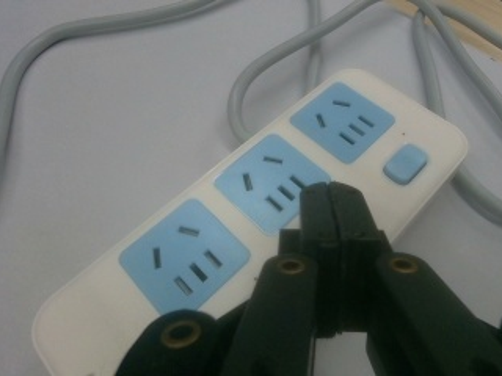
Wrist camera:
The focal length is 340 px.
Range to the blue switch near (405, 165)? (in centimeters) Just the number. -> 13
Grasp planning: width of the blue switch near (405, 165)? (in centimeters) Just the number. -> 1
